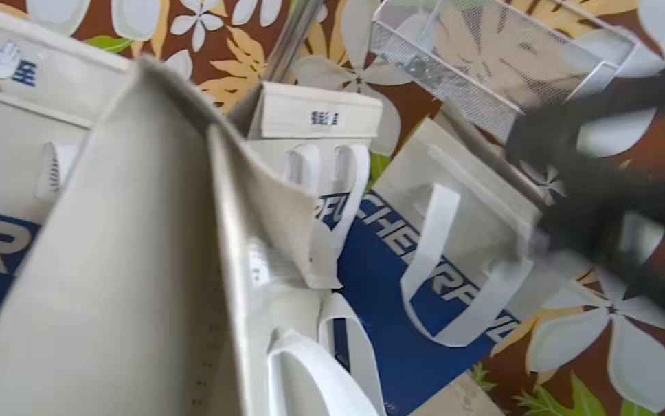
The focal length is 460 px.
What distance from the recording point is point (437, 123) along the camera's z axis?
1.714ft

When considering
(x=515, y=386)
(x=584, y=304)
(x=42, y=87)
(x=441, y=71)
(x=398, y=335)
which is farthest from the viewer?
(x=515, y=386)

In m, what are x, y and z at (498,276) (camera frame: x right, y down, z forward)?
(0.149, 0.062, 0.446)

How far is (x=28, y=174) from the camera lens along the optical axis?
21.0cm

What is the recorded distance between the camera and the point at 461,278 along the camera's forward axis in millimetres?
476

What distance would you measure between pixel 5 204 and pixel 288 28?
750 millimetres

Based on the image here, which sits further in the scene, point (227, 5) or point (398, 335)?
point (227, 5)

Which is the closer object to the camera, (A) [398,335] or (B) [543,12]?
(A) [398,335]

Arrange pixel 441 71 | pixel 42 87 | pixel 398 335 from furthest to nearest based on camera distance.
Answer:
pixel 441 71, pixel 398 335, pixel 42 87

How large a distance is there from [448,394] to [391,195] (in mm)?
308

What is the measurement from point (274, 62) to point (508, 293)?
2.102 ft

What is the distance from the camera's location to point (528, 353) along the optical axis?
28.84 inches

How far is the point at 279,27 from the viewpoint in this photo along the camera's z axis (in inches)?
34.81

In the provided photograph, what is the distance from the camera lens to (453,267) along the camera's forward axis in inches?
18.81

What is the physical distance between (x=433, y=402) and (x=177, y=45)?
2.038 feet

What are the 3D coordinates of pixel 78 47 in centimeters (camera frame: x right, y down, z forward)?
(-11.5, -6.7, 20.6)

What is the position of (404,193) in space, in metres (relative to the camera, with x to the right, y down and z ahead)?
(0.071, -0.010, 0.498)

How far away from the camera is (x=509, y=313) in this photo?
468 mm

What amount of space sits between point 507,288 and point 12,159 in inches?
15.83

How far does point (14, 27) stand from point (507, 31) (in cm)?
66.2

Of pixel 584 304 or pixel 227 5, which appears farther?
pixel 227 5

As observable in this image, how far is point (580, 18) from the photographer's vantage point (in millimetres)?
672

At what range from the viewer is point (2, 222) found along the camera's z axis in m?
0.213
